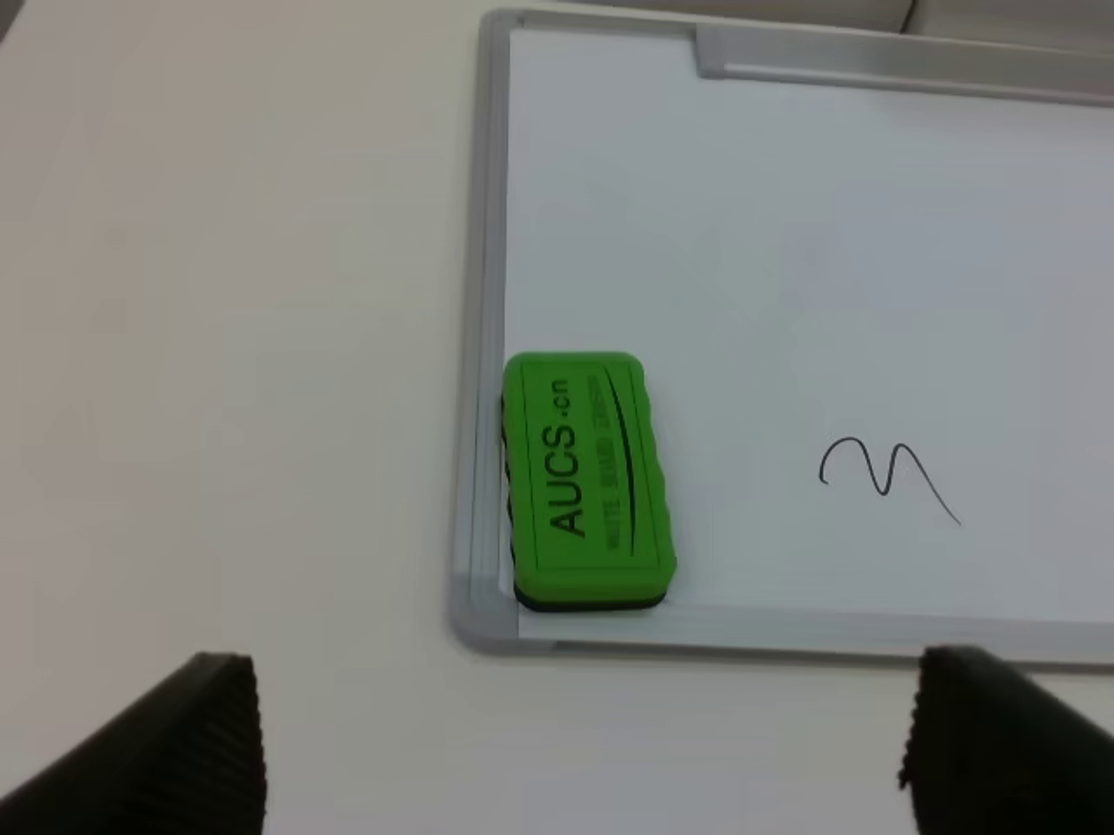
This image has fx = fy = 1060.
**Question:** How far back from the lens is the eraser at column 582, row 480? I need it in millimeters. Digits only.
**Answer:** 402

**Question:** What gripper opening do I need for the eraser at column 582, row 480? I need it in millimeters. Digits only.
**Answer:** 59

